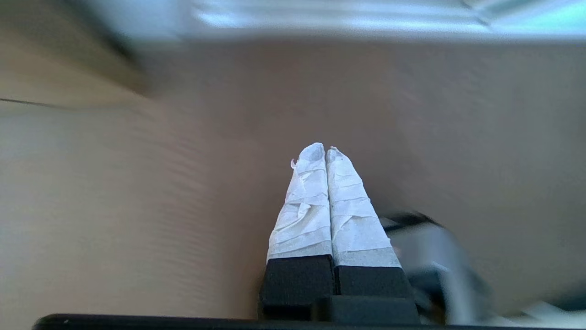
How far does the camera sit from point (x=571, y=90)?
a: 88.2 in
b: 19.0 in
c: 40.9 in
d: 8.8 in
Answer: c
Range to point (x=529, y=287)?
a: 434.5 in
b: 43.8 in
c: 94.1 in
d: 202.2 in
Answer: b
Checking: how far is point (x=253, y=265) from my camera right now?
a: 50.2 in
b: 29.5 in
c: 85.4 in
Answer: b
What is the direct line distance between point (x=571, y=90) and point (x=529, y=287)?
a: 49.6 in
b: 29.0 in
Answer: b
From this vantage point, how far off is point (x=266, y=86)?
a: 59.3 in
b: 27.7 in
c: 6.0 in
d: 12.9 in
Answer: b
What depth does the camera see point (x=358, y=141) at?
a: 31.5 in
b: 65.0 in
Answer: a
